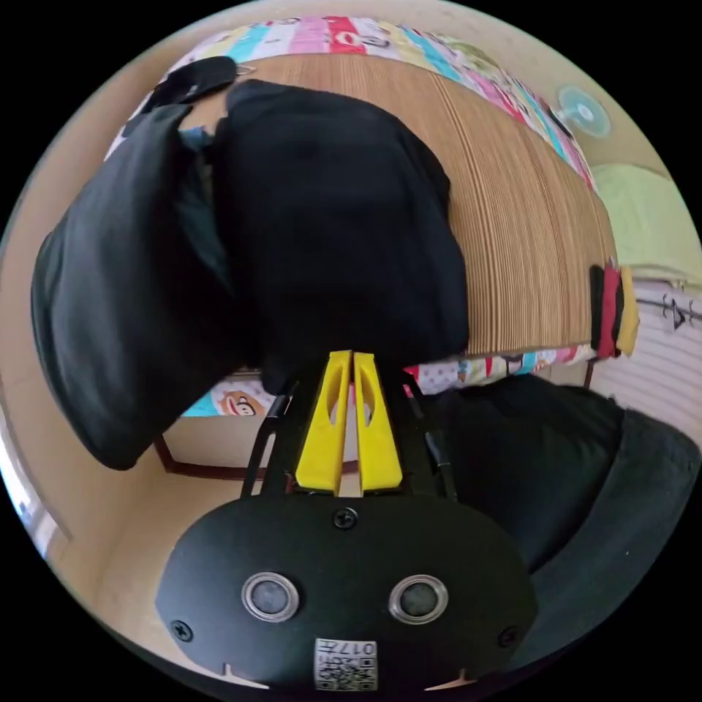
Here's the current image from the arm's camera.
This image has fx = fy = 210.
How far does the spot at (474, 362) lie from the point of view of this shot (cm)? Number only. 46.0
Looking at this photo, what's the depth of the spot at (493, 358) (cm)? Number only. 46.8
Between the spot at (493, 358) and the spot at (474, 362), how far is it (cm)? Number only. 6.8
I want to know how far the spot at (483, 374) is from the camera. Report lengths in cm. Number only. 47.4
